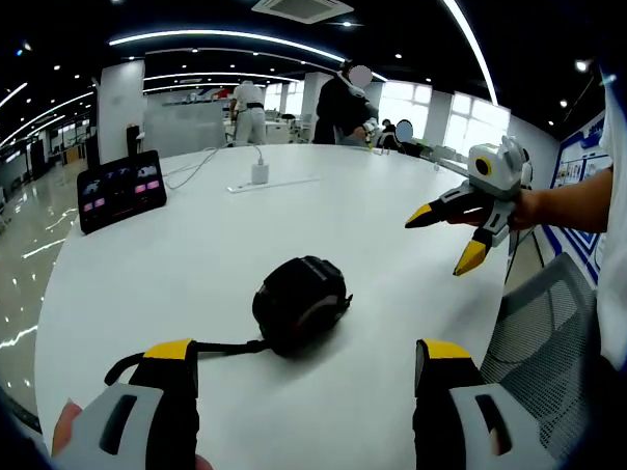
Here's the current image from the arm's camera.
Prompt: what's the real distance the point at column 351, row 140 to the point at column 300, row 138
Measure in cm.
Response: My estimate is 386.0 cm.

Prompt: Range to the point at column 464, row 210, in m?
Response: Approximately 0.251 m.

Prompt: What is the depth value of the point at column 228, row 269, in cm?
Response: Depth: 29.0 cm.

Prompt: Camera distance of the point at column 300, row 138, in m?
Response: Roughly 4.976 m from the viewpoint.

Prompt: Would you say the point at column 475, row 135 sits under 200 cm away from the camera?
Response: nope

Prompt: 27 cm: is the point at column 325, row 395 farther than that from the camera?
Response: nope

